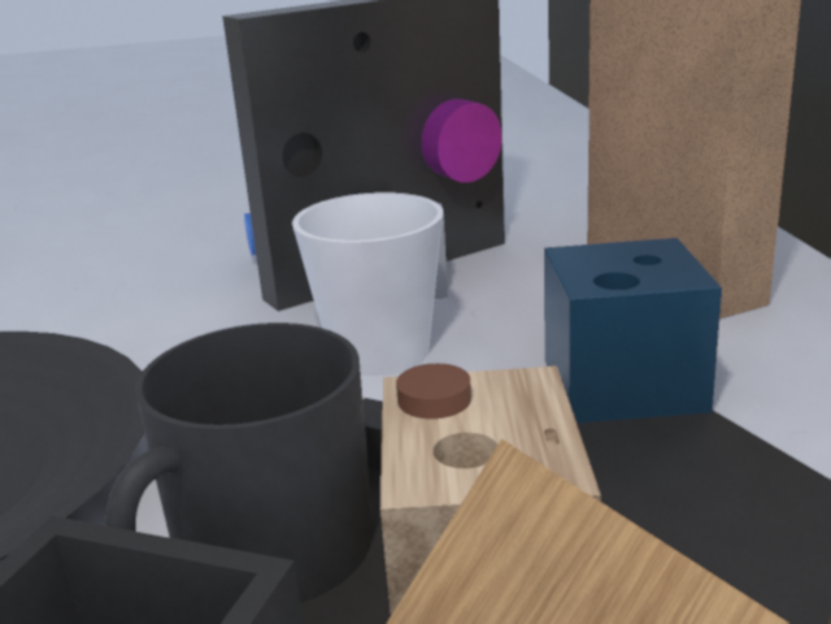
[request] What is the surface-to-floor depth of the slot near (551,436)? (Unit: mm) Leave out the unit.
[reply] 5
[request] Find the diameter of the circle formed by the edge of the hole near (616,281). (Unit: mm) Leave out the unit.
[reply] 22
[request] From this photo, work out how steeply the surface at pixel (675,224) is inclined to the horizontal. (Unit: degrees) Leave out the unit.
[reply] 90
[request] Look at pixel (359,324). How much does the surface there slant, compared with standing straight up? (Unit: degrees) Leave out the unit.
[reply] 9
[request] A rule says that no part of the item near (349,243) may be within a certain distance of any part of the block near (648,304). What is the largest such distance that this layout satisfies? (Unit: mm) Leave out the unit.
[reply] 55
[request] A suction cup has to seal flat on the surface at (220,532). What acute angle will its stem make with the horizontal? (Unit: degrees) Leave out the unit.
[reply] 1
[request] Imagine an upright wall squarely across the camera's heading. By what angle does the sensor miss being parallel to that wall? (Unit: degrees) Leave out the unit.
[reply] 24
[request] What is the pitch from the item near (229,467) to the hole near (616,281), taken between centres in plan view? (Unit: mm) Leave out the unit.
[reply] 182
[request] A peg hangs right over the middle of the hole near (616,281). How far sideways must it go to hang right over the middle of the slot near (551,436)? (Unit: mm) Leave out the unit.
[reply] 119
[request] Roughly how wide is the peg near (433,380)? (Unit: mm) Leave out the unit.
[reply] 30
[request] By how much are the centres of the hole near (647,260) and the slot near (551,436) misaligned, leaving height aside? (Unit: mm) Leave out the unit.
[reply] 149
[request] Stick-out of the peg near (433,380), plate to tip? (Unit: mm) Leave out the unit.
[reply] 9
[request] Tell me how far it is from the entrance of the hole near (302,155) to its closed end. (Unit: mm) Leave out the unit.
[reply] 11
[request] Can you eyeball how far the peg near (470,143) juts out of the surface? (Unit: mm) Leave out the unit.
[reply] 19
